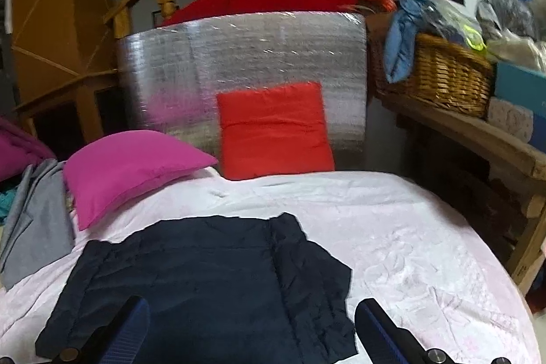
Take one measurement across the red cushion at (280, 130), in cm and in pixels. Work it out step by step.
Actual span ≈ 39.1 cm
Edges: (220, 136), (326, 126)
Span in the image = √((326 − 220)² + (136 − 126)²) = 106 px
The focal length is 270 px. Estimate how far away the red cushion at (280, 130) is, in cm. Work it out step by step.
Depth = focal length × actual span ÷ span in the image = 270 × 39.1 ÷ 106 = 99.6 cm
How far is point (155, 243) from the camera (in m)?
0.48
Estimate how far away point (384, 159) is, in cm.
110.0
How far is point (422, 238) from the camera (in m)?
0.51
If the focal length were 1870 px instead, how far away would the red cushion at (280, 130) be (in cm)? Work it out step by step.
Depth = focal length × actual span ÷ span in the image = 1870 × 39.1 ÷ 106 = 689.8 cm
